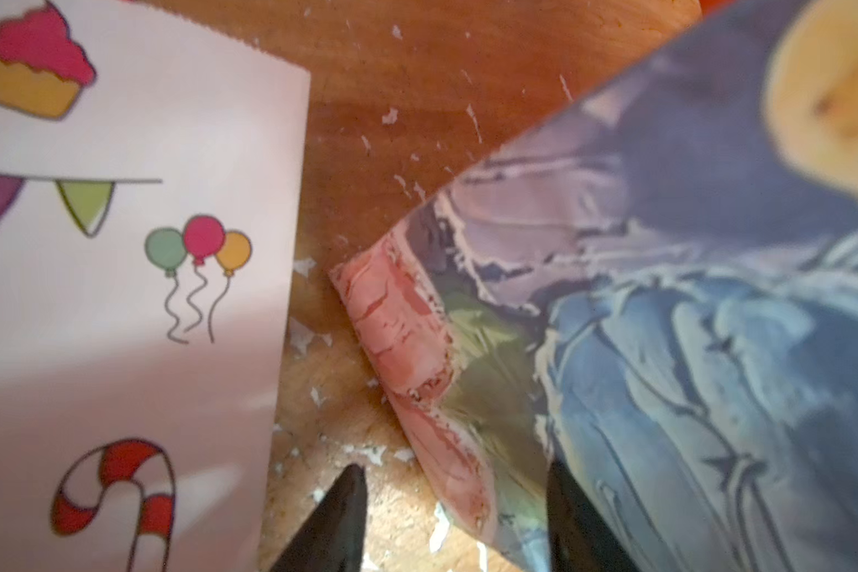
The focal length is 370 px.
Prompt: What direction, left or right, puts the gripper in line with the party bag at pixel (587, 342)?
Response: Right

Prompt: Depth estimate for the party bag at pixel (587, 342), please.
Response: 74 mm

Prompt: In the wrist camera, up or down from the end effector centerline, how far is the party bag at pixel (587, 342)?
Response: 43 mm up

